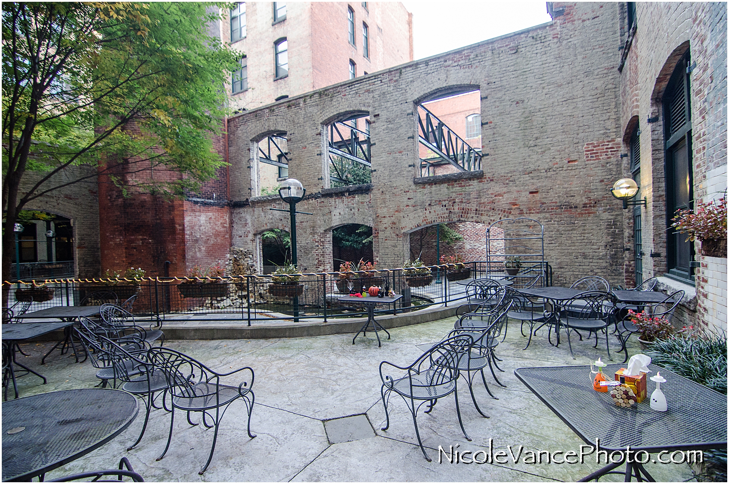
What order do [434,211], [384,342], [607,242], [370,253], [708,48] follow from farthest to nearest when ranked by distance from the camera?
[370,253]
[434,211]
[607,242]
[384,342]
[708,48]

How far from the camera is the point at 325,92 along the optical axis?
10977 mm

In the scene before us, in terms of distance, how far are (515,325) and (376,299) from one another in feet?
9.85

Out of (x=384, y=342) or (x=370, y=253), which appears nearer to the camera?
(x=384, y=342)

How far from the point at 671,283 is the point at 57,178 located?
15.3 metres

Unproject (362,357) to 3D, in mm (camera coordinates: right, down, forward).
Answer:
(-32, 1614, 4770)

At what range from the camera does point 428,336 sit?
5715 mm

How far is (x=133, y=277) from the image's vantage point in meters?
8.89

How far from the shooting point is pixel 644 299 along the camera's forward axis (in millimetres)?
4566

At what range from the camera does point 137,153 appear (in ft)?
28.1

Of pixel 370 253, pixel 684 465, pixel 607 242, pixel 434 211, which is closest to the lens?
pixel 684 465

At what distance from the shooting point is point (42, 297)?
7.01 meters

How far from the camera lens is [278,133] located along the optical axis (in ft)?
41.2

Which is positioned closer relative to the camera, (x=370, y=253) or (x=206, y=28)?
(x=206, y=28)

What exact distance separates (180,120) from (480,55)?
7.41 metres

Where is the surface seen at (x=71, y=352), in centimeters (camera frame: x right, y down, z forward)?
(-468, 176, 543)

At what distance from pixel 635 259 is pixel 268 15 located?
2041cm

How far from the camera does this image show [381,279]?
6.96 meters

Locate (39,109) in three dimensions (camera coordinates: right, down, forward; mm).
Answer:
(-6762, -2761, 7086)

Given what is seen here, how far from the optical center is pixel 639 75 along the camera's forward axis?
5.98 metres

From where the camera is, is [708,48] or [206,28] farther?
[206,28]

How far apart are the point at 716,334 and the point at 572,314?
2.13 m

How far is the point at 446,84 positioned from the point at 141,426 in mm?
9446
